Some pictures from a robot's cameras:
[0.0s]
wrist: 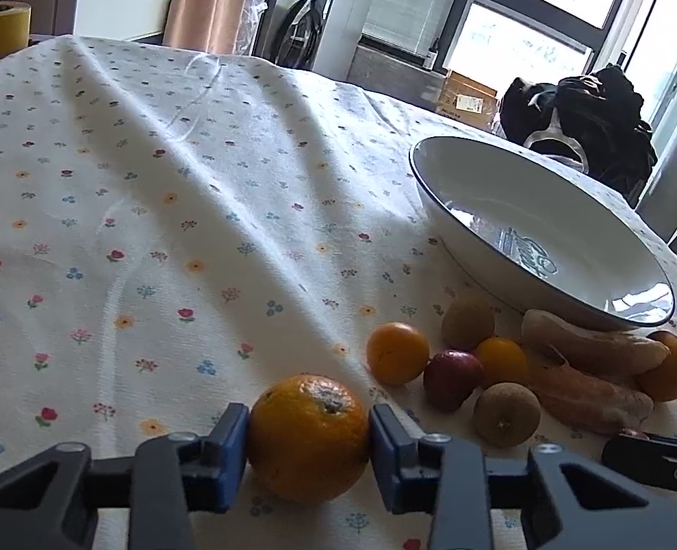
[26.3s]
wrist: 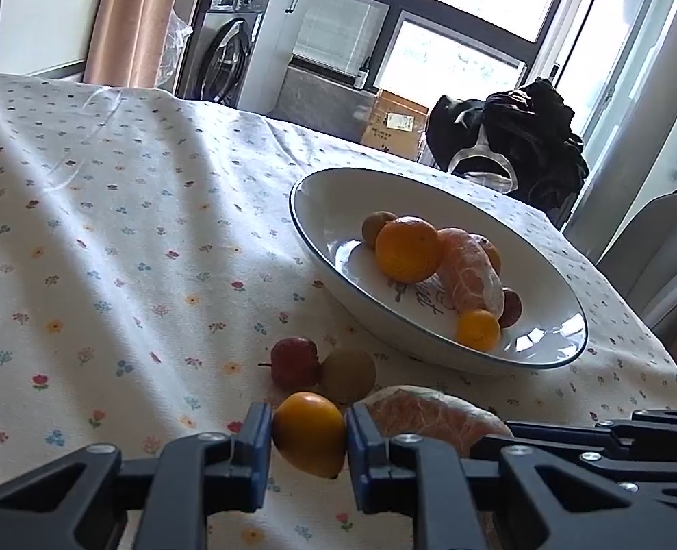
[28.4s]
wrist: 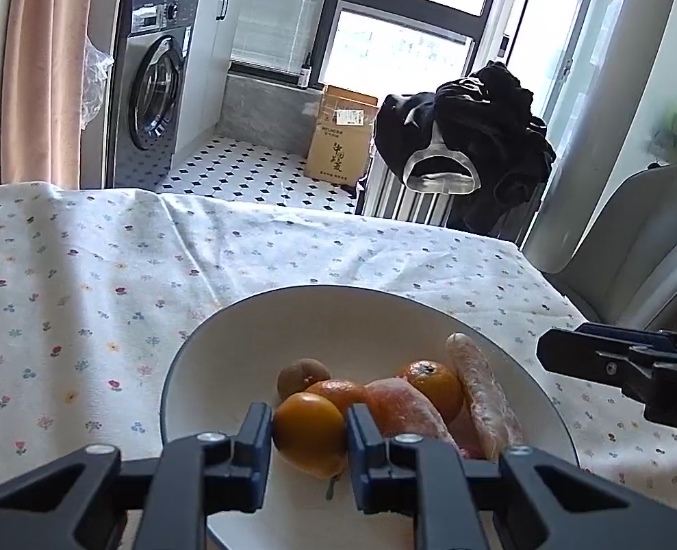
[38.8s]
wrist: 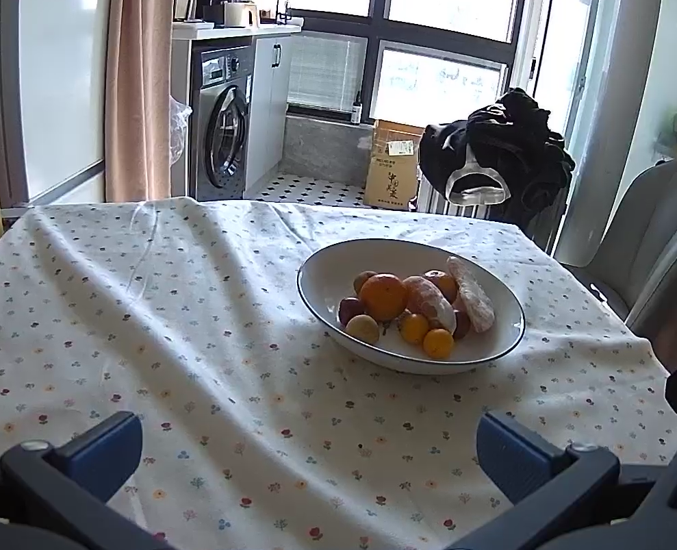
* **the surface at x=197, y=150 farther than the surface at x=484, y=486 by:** 1498 millimetres.
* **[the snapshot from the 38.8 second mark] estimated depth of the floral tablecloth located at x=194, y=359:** 383 millimetres.
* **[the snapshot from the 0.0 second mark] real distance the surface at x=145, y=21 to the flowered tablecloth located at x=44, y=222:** 1029 millimetres.
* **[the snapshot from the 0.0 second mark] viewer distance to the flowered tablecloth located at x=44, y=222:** 215 millimetres.
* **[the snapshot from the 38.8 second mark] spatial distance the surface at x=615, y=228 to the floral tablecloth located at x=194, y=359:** 1334 millimetres.
